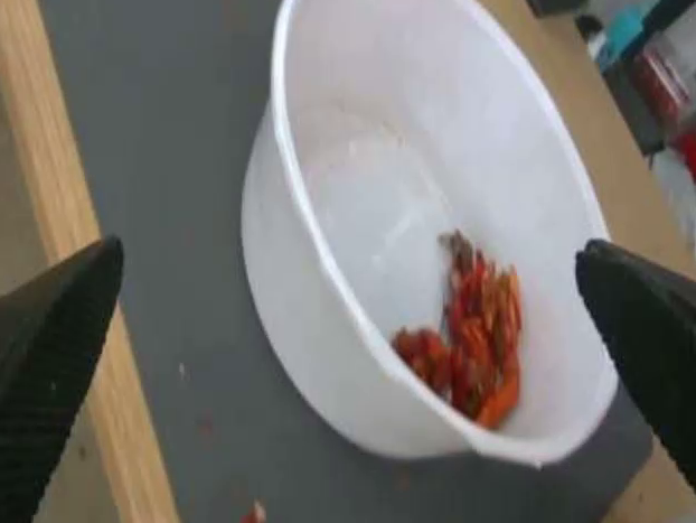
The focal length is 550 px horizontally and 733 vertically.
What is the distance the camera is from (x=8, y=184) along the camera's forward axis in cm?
100.7

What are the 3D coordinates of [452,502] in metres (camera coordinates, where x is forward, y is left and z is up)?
(0.335, -0.063, -0.110)

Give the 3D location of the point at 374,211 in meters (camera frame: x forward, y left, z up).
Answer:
(0.383, -0.018, 0.027)

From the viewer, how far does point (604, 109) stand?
699mm

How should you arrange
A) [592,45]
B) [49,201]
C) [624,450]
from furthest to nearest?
[592,45], [624,450], [49,201]

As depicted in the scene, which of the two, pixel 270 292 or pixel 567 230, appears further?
pixel 567 230

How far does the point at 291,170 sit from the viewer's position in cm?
22.3

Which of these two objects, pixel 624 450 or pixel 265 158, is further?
pixel 624 450

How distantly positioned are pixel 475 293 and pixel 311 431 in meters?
0.149

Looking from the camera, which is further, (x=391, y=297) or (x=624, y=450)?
(x=624, y=450)

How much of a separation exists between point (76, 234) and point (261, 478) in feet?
0.426

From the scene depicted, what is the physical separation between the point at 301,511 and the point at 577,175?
0.243 metres

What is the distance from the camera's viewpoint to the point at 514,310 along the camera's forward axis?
1.199 ft

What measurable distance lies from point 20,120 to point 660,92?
1.259m

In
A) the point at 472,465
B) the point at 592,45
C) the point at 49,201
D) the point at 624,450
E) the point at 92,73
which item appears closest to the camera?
the point at 49,201

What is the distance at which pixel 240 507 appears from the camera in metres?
0.258

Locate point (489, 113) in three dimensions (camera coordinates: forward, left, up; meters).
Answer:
(0.393, -0.100, 0.079)

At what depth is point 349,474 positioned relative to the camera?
30.0cm

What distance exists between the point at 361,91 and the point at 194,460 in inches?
8.96

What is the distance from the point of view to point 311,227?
0.219m

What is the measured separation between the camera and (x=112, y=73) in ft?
0.986

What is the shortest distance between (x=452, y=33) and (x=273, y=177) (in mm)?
187

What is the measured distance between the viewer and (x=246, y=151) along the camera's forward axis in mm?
338
